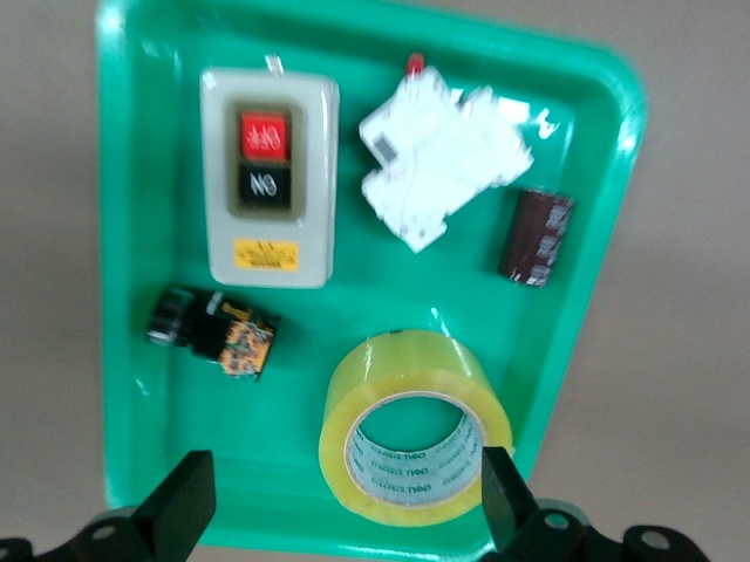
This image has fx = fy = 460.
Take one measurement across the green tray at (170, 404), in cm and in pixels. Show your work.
Real span ≈ 26.3 cm
Edges: (103, 279), (594, 279)
Span in the image = 594 - 103 = 491 px
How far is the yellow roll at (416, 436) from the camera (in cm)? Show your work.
Real span ≈ 12.0 cm
Edges: (402, 525), (434, 332)
Span in the image = √((434 - 402)² + (525 - 332)²) = 196 px
Distance from the camera = focal length · real span / span in the image = 460 · 12.0 / 196 = 28.2 cm
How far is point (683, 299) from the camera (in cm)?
28.9
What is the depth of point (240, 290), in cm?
27.2
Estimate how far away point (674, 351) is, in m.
0.302
